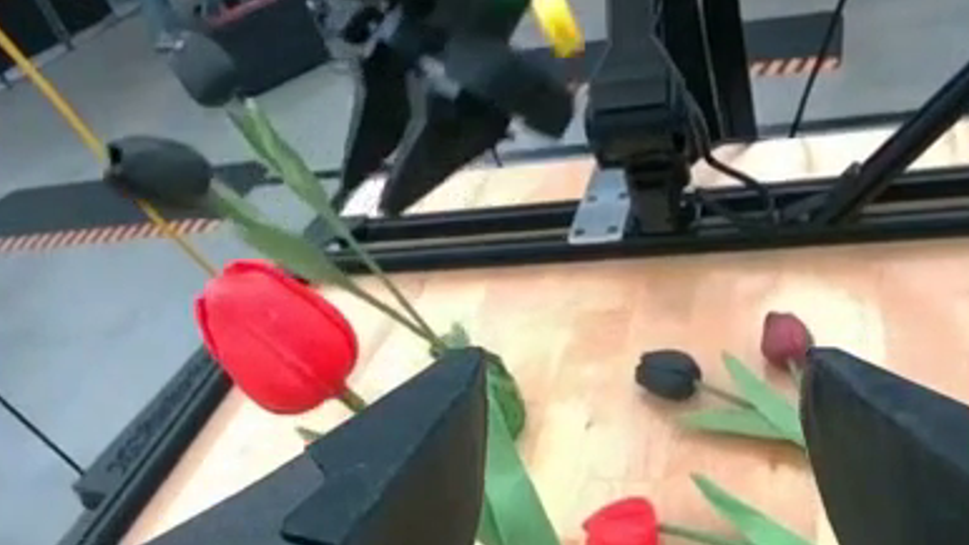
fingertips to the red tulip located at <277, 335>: 14.2cm
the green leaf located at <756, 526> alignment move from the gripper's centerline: 9.2cm to the right and 24.1cm down
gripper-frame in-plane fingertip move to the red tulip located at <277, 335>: 9.0cm to the left and 4.0cm down
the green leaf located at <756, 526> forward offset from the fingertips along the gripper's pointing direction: 28.0cm
